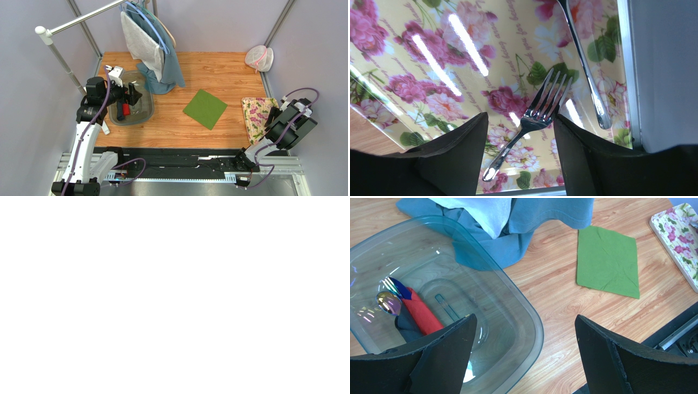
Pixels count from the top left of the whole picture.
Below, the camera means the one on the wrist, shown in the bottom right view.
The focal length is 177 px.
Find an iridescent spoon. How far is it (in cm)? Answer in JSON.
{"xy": [388, 302], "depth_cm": 34.1}
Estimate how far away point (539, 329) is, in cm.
33.5
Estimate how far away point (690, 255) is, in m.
0.582
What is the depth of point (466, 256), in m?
0.402
